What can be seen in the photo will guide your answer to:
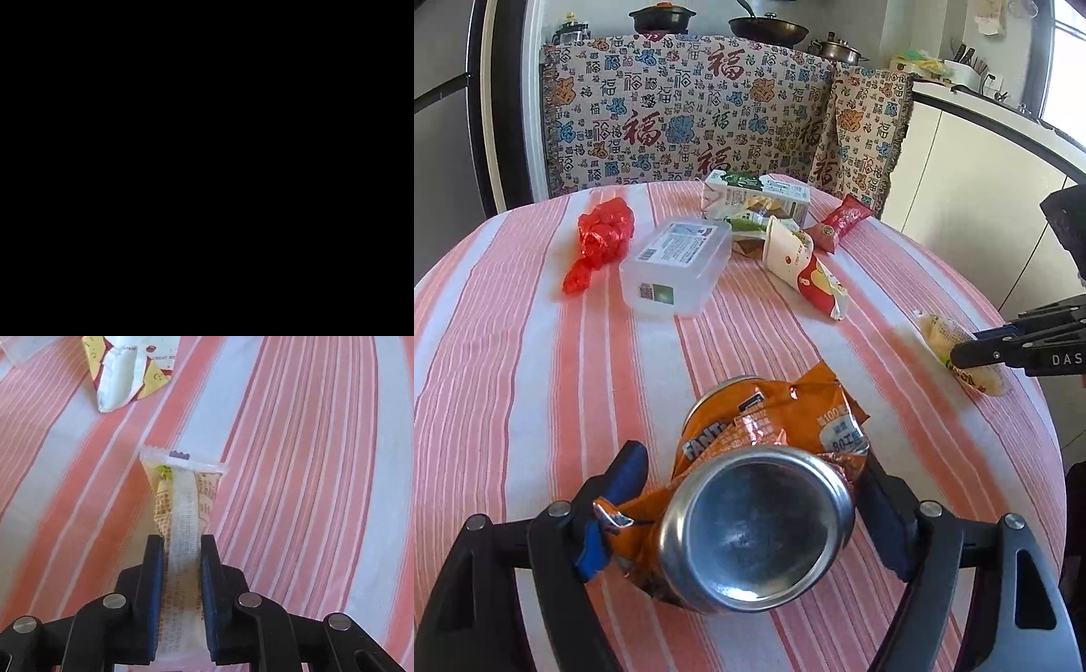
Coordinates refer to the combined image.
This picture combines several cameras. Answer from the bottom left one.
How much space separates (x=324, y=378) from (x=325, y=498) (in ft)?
0.250

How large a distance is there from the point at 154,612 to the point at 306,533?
0.084 metres

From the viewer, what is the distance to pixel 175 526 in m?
0.121

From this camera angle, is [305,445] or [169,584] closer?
[169,584]

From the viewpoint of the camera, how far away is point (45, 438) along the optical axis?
6.30 inches

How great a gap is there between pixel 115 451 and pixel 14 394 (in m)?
0.109

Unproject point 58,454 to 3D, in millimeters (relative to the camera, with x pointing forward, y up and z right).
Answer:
(157, 28, -89)

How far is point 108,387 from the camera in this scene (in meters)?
0.158

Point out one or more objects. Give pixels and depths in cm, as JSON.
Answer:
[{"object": "torn paper wrapper", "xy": [123, 355], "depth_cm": 17.1}, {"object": "pale snack packet", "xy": [185, 497], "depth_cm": 12.7}, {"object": "counter", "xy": [323, 440], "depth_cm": 14.6}]

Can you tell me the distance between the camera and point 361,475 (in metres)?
0.138

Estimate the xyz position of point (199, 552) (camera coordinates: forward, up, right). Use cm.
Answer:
(11.7, -2.0, -0.3)

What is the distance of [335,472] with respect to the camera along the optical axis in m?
0.140

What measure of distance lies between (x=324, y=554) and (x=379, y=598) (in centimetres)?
3.9

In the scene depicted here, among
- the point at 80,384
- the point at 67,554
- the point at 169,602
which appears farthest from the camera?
the point at 80,384

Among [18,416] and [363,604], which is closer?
[363,604]

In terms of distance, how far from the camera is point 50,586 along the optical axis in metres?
0.135

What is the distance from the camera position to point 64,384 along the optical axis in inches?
6.79

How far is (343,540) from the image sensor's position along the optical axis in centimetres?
13.1
